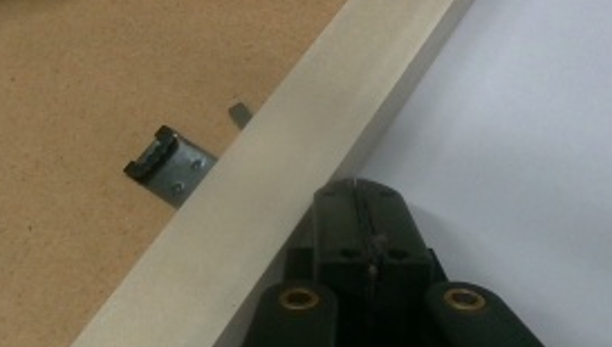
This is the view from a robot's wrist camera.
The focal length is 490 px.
Could you estimate how far the spot at <397, 126> is from the camera? In meters, please.
Answer: 0.118m
Could you estimate how far the spot at <236, 180> is from the camera? In meters, please.
Answer: 0.106m
Could you estimate how far the spot at <151, 314> is from the camera? In meters, please.
Answer: 0.093m
Could you estimate how far the spot at <371, 283> is from the camera? In meters, please.
Answer: 0.073m
Could you estimate how far the spot at <330, 57> is from the camera? In meters, please.
Answer: 0.124m
